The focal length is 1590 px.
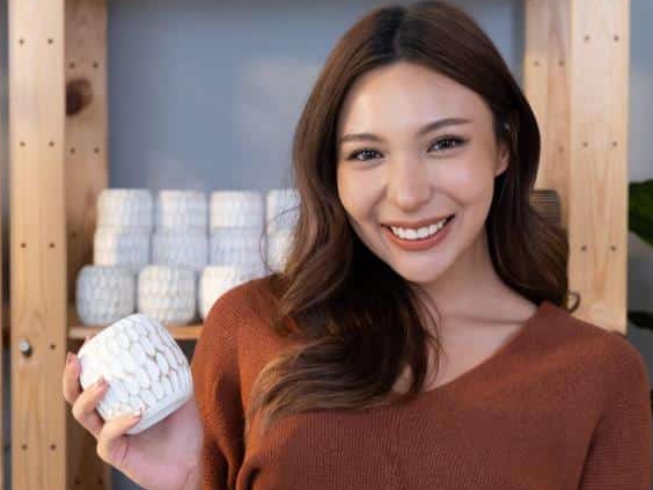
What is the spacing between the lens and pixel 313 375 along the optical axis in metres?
1.41

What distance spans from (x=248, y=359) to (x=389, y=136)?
252 mm

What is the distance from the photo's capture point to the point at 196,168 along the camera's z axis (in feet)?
9.49

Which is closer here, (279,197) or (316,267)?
(316,267)

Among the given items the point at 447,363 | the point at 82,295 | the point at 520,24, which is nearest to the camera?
the point at 447,363

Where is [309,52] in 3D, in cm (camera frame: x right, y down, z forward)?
(-3, -35, 289)

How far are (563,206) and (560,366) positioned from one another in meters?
1.12

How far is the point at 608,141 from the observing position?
7.70ft

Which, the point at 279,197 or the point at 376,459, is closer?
the point at 376,459

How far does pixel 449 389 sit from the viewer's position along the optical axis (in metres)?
1.43

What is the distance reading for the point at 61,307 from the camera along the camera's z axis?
7.78 feet

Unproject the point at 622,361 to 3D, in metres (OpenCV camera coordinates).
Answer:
(0.26, 0.10, 1.44)

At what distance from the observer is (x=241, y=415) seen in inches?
58.5

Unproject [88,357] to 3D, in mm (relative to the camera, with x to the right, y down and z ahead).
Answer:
(-189, 89, 1258)

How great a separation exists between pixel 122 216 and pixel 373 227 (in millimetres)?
1147

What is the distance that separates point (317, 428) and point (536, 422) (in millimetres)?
190

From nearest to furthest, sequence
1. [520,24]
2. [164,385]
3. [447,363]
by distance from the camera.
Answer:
[164,385] → [447,363] → [520,24]

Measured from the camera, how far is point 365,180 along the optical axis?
4.56ft

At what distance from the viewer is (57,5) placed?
235cm

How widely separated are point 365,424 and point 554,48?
1.53m

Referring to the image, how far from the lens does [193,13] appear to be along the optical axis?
2.89 metres

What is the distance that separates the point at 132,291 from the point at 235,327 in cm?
97

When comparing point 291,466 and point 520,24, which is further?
point 520,24
